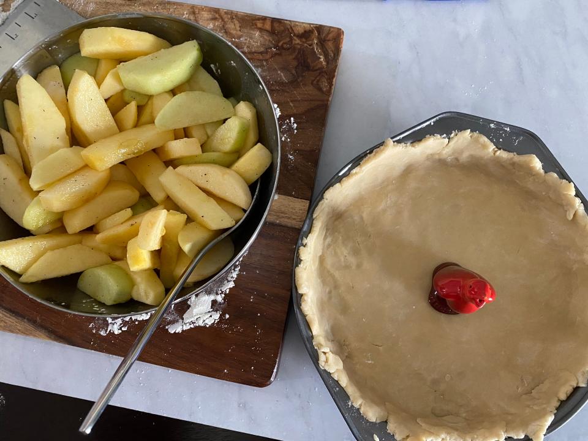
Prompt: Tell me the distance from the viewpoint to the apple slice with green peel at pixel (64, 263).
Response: 56.5 centimetres

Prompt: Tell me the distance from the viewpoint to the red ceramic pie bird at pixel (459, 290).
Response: 54.3 centimetres

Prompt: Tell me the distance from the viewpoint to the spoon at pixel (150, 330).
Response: 52.9 centimetres

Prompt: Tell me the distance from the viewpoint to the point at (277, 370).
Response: 64.7 centimetres

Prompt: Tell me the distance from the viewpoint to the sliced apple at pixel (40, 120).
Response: 56.7 centimetres

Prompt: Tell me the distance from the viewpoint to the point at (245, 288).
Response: 63.8 centimetres

